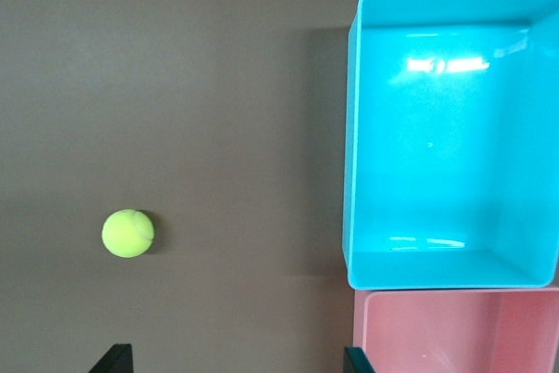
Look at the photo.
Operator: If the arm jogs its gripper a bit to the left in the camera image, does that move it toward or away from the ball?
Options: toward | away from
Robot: toward
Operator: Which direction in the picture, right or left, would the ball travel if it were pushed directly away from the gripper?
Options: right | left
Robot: left
